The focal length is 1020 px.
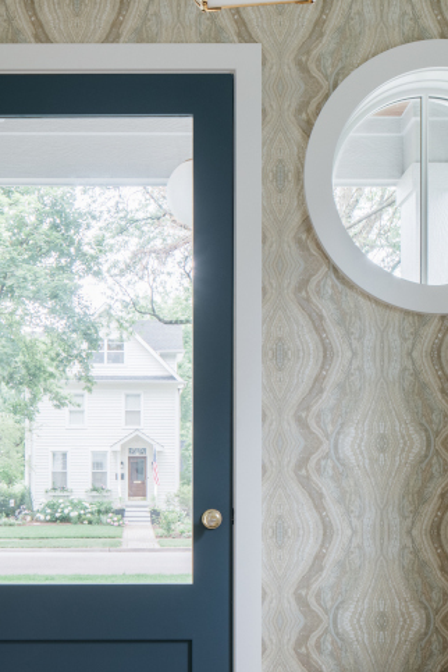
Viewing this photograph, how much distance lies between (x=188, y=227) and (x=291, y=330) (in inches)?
17.3

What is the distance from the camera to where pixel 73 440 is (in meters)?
3.08

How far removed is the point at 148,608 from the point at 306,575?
478 mm

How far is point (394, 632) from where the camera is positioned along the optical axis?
10.3ft

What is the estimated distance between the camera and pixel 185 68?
304cm

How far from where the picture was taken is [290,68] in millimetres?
3077

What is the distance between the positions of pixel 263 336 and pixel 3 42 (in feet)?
3.90

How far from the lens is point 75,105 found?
3044mm

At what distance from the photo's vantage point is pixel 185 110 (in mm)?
3069

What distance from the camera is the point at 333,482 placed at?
312cm

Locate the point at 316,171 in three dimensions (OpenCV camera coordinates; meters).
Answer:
(0.28, -0.49, 3.06)

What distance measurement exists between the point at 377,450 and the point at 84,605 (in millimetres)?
982

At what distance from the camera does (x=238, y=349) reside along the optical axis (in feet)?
10.1

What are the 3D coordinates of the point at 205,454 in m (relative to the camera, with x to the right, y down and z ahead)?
(-0.06, 0.35, 3.09)

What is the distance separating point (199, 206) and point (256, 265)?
0.81ft

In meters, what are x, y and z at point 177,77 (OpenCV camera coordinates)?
(-0.14, -0.79, 3.06)

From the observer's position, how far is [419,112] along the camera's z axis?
10.7 ft

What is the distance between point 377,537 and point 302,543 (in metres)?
0.22
